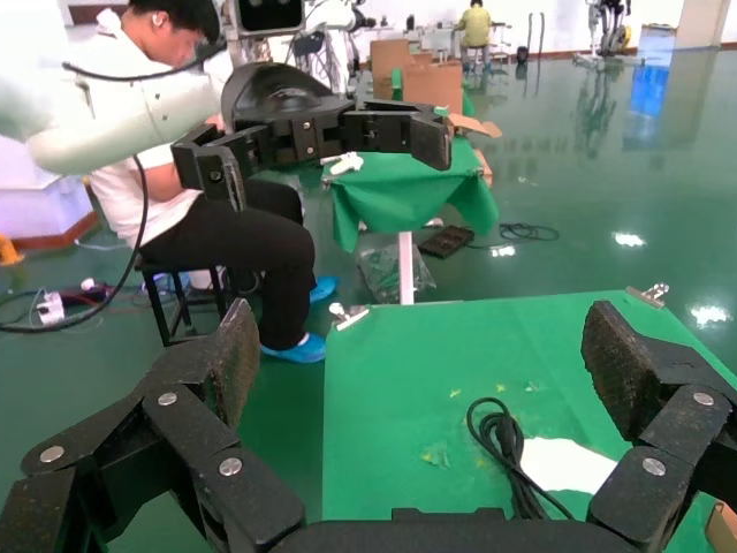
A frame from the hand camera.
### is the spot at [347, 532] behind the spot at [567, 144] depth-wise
no

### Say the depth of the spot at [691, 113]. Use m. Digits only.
4.27

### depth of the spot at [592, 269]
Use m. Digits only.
2.28

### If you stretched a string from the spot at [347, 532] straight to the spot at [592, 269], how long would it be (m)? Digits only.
2.45

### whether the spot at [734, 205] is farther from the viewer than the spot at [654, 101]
no

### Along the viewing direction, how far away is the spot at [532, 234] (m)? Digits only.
2.61

